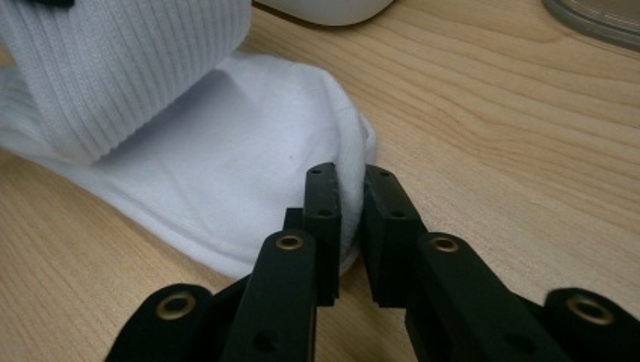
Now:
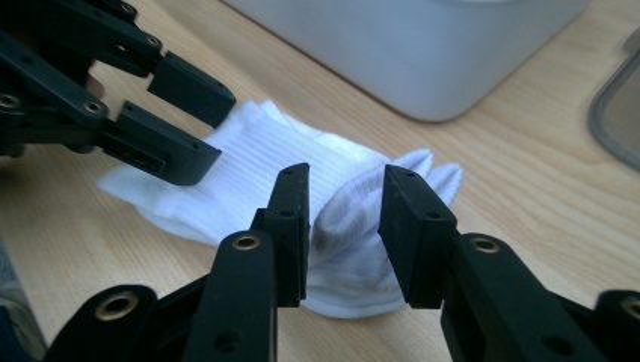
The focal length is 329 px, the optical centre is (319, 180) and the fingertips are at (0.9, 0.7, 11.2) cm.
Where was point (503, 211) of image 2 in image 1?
[438, 116]
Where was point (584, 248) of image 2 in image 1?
[543, 142]
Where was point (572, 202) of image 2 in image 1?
[525, 91]
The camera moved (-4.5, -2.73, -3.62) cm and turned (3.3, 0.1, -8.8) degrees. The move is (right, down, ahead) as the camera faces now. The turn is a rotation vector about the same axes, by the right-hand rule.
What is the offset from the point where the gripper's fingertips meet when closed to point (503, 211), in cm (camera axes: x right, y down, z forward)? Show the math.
Same point in image 1: (438, 116)
Lens distortion: small
Corrected for the turn = (438, 116) rotated by (-3.3, -0.1, 8.8) degrees = (443, 154)
Parallax in x = 443 - 503 = -60 px
Pixels from centre = 443 - 319 = 124 px
Depth = (focal length * move right - pixels from centre * move ahead) / parallax = (329 * (-4.5) - 124 * (-3.62)) / (-60) = (-1480.5 - (-448.88)) / (-60) = -1031.62 / (-60) = 17.2 cm
Right of the camera = (x - centre x) * depth / focal length = (503 - 319) * 17.2 / 329 = 9.6 cm
Down from the camera = (y - centre y) * depth / focal length = (211 - 180) * 17.2 / 329 = 1.6 cm
Offset = (right, down, depth) - fingertips = (9.6, 1.6, 17.2) - (0.9, 0.7, 11.2) = (8.7, 0.9, 6.0) cm
Between the fingers? no
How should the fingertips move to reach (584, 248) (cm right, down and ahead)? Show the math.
Same point in image 1: (543, 142)
Lens distortion: small
Corrected for the turn = (543, 142) rotated by (-3.3, -0.1, 8.8) degrees = (543, 196)
Parallax in y = 196 - 248 = -52 px
Pixels from centre = 196 - 180 = 16 px
Depth = (focal length * move down - pixels from centre * move ahead) / parallax = (329 * (-2.73) - 16 * (-3.62)) / (-52) = (-898.17 - (-57.92)) / (-52) = -840.25 / (-52) = 16.2 cm
Right of the camera: about 13.2 cm
Down from the camera: about 3.4 cm
Offset = (right, down, depth) - fingertips = (13.2, 3.4, 16.2) - (0.9, 0.7, 11.2) = (12.3, 2.7, 5.0) cm
Between the fingers? no
